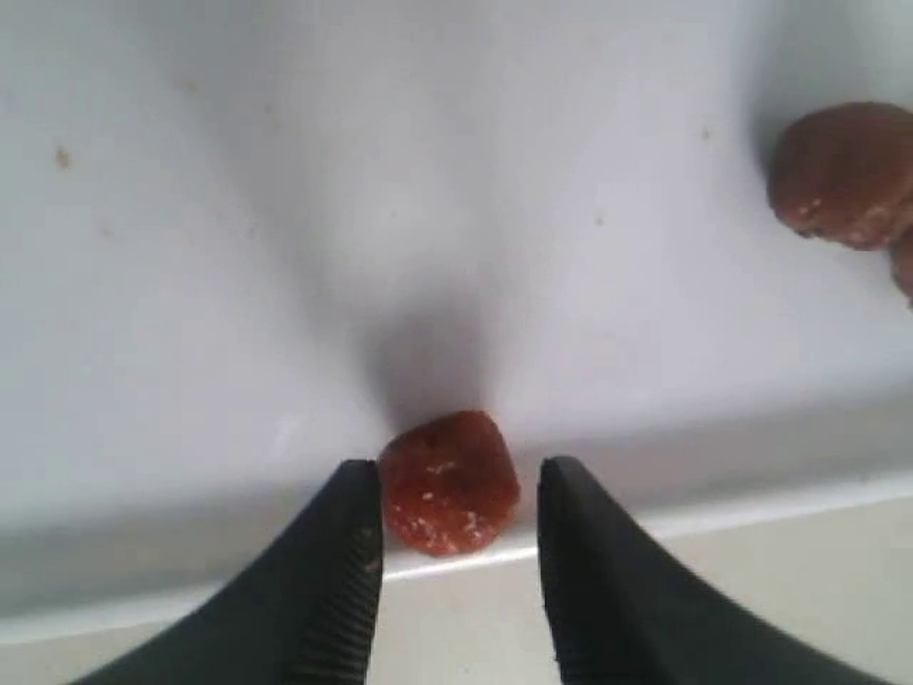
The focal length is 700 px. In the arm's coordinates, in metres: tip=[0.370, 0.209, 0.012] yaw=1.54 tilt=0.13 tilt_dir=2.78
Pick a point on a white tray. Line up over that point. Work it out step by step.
White tray: pixel (305, 229)
Where the gripper would land: (460, 496)
Offset right in the image ≈ -0.028 m
Offset up in the image ≈ 0.045 m
Image right, in the arm's axes = (cos(yaw), sin(yaw)) = (cos(1.54), sin(1.54)) = (0.031, 1.000)
Image up, in the arm's axes = (-sin(yaw), cos(yaw)) = (-1.000, 0.031)
Move = offset right × image right + offset up × image up = -0.028 × (0.031, 1.000) + 0.045 × (-1.000, 0.031) = (-0.046, -0.027) m
New position = tip + move = (0.370, 0.209) + (-0.046, -0.027) = (0.324, 0.182) m
Length of the move = √((-0.046)² + (-0.027)²) = 0.053 m
Lined up before moving (within 0.02 m)? 0.053 ≥ 0.02, so no
